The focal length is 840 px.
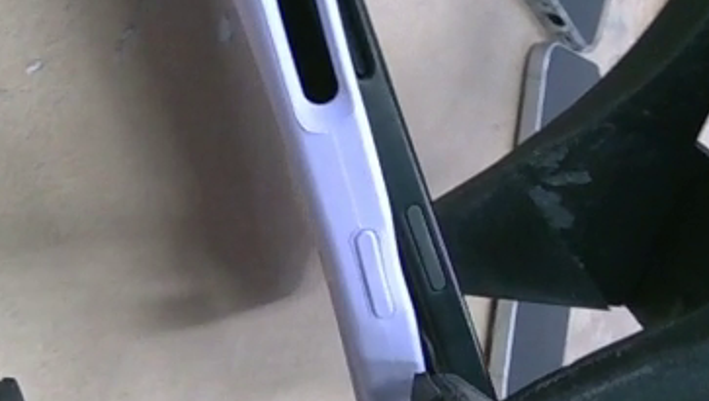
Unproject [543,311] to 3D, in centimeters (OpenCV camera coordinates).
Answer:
(7.9, 4.8, 36.5)

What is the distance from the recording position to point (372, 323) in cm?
14.2

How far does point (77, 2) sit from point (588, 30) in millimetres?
252

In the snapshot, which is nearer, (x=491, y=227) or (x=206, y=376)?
(x=206, y=376)

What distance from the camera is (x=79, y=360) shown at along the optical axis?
0.547 ft

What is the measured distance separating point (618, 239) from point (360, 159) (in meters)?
0.129

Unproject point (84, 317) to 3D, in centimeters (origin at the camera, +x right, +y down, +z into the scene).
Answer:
(-5.6, 2.4, 16.7)

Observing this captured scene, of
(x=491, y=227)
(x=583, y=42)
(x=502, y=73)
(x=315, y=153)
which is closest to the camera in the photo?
(x=315, y=153)

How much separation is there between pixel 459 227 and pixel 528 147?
27mm

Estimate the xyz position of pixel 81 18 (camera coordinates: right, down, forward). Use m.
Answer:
(-0.053, -0.035, 0.158)

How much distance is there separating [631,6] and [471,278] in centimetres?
25.3

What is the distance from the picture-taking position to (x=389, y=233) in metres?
0.137

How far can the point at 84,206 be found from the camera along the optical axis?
0.538 ft

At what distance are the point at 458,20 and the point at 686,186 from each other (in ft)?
0.307

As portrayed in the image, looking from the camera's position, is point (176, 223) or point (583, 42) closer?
point (176, 223)

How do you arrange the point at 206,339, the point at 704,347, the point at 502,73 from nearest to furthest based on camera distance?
1. the point at 704,347
2. the point at 206,339
3. the point at 502,73

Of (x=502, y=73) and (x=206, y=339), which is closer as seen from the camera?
(x=206, y=339)

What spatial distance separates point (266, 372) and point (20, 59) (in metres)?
0.109

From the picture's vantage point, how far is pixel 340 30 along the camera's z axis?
12.3 centimetres

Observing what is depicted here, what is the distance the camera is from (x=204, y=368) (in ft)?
0.656

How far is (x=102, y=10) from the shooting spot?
16.2cm

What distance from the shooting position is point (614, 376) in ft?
0.506

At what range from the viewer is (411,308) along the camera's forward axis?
14.5 centimetres
